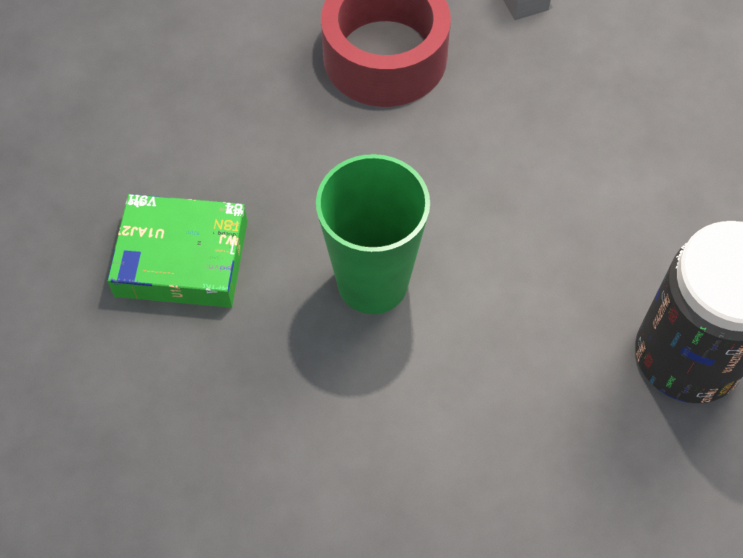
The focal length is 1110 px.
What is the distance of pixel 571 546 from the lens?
73.3cm

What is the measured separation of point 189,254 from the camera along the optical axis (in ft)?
2.64

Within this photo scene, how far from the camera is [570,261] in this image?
83.4 centimetres

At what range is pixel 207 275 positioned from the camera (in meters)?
0.80

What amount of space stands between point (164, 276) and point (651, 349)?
1.132 feet

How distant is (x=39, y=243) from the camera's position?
0.84 meters

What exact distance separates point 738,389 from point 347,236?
0.30 meters

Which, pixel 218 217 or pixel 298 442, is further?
pixel 218 217

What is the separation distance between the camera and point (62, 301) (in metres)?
0.82

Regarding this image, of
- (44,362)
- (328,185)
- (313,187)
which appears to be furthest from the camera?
(313,187)

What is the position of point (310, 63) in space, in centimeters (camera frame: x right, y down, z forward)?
(-5.1, -17.8, 92.2)

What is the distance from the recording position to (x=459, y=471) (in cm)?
75.7

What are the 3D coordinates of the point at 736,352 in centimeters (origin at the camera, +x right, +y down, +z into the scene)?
(22.9, 4.6, 69.7)

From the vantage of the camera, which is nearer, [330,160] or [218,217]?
[218,217]

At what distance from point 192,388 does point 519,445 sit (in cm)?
23.2

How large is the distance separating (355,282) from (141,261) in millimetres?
162

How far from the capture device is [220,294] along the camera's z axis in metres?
0.80
